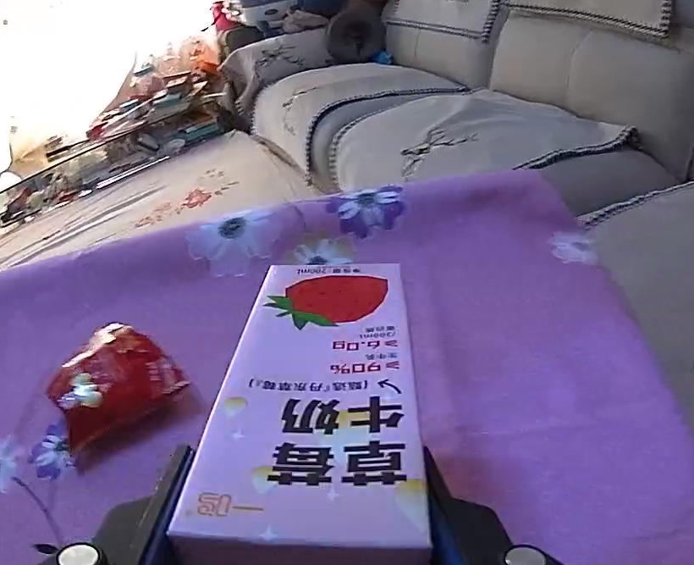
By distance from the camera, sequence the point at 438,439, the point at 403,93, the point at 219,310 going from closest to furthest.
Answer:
the point at 438,439
the point at 219,310
the point at 403,93

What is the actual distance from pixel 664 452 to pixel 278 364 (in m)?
0.193

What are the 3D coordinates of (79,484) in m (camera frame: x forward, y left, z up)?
(0.242, 0.146, -0.109)

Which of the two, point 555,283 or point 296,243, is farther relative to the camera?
point 296,243

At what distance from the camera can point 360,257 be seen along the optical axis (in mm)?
368

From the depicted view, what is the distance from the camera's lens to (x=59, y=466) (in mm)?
253

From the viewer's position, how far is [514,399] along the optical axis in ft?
0.811

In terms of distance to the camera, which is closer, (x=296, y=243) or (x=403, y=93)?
(x=296, y=243)

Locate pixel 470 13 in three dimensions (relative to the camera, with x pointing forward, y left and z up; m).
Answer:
(1.524, -0.421, 0.891)

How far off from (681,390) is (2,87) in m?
2.926

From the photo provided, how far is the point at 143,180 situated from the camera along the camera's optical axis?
7.141 ft

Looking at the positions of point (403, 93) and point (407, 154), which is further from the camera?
point (403, 93)

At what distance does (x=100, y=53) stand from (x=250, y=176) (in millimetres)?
1290

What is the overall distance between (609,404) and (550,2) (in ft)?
4.564

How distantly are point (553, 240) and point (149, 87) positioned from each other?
260.6cm

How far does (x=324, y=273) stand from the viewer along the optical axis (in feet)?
0.596

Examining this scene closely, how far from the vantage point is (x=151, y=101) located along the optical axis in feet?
7.741

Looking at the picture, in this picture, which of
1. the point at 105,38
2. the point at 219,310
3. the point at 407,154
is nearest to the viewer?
the point at 219,310

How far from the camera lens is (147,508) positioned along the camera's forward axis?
8.6 cm

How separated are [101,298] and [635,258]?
0.701m

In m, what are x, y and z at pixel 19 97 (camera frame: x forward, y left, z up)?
(2.205, 1.672, 1.015)

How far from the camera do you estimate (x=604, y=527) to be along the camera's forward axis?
0.183m

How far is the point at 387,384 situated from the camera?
0.124 meters
